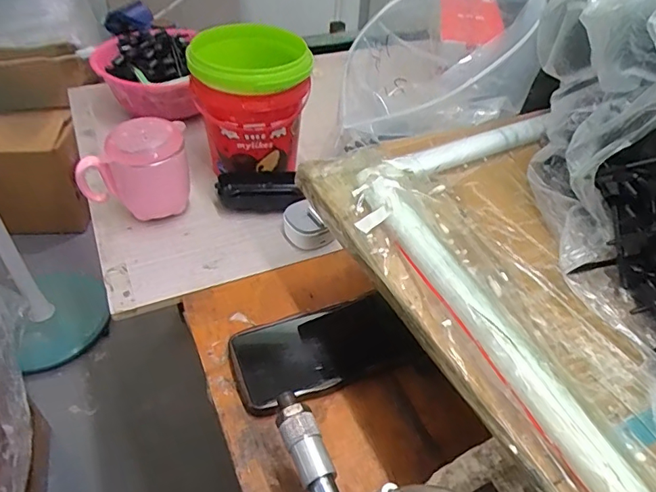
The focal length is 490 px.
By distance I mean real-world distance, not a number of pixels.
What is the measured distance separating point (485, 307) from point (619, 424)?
86 mm

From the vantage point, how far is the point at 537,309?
0.304 metres

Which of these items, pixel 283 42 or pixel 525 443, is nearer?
pixel 525 443

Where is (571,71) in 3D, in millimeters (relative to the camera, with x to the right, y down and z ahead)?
(206, -148, 417)

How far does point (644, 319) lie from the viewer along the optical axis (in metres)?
0.294

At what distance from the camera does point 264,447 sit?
0.372 m

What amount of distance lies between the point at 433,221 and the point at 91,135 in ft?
1.838

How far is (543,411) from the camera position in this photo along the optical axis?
23.8 centimetres

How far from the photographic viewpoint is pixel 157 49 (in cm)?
67.4

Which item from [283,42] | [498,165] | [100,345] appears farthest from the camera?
[100,345]

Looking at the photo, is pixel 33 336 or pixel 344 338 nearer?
pixel 344 338

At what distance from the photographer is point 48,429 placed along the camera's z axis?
1.105m

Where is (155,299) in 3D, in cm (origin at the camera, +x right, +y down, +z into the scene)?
(-16.6, 5.2, 47.4)

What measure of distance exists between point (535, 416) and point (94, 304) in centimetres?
134.3

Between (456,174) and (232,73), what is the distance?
9.94 inches

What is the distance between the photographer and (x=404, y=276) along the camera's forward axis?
0.319 metres

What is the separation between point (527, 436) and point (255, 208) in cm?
40.8

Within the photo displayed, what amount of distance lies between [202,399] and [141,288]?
0.689 m

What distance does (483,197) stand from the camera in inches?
15.20

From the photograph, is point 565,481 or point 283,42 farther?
point 283,42

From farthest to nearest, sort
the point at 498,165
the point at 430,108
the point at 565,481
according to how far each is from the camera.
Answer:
1. the point at 430,108
2. the point at 498,165
3. the point at 565,481

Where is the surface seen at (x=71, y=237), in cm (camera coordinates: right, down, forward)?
(-83.0, -2.7, 160.0)

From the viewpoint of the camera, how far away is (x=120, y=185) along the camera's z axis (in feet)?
1.723
